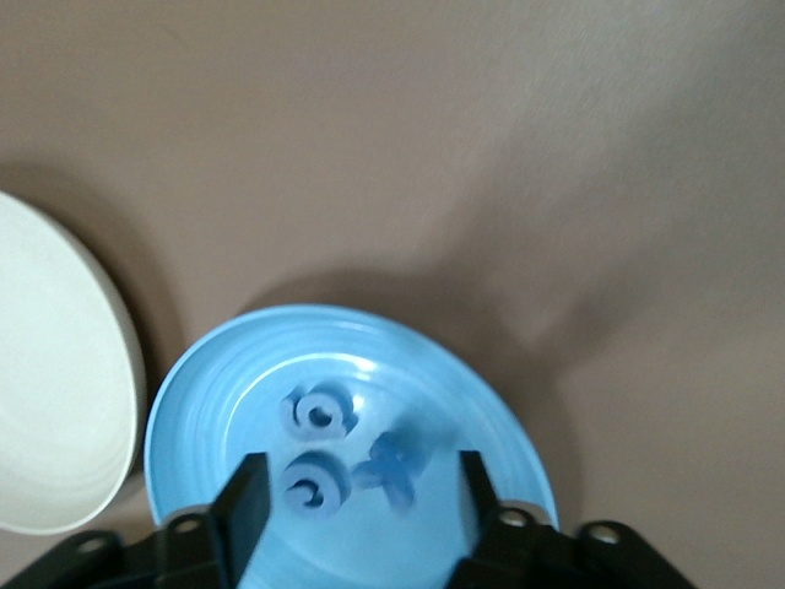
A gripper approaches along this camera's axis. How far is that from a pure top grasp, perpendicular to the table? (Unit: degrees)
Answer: 20
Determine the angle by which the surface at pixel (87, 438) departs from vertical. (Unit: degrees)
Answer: 75
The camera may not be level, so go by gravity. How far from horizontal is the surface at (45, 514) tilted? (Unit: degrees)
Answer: 53
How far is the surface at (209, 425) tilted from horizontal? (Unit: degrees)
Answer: 28
